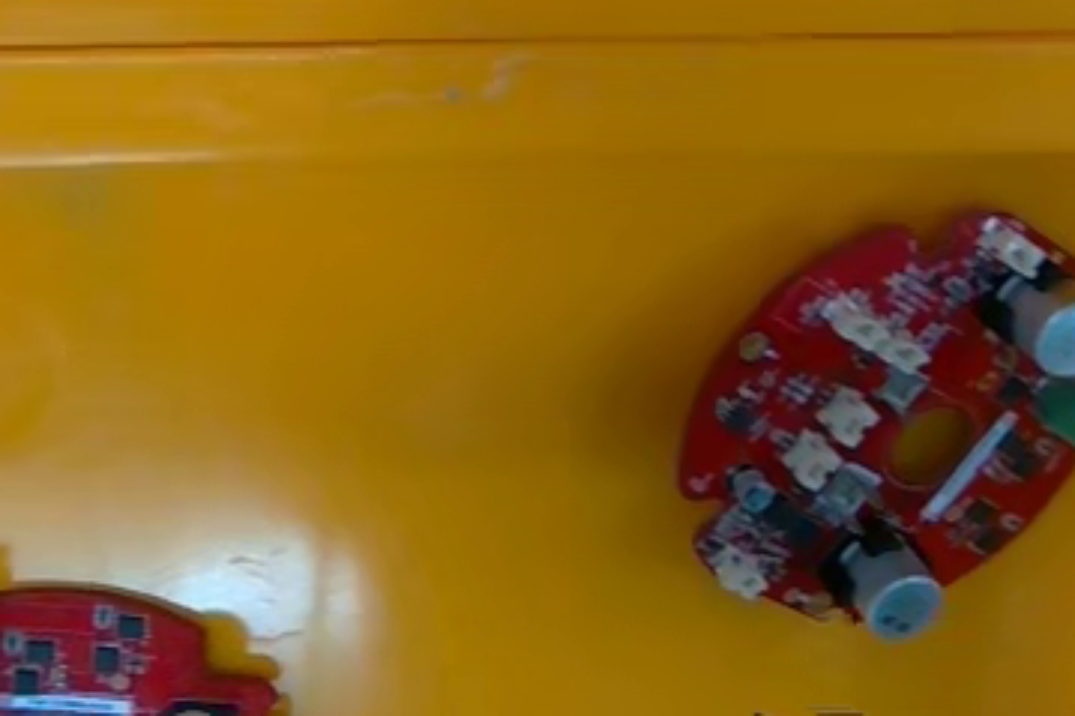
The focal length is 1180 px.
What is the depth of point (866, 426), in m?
0.227
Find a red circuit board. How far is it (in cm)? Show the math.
Pixel: (812, 432)
Edges: (724, 584), (1059, 249)
Span in pixels = sqrt((1059 - 724)^2 + (584 - 249)^2) = 474 px
Physical span: about 8.9 cm
Distance = focal length * physical span / span in pixels = 1180 * 8.9 / 474 = 22.2 cm
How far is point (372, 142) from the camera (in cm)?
14.6
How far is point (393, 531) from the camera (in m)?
0.238
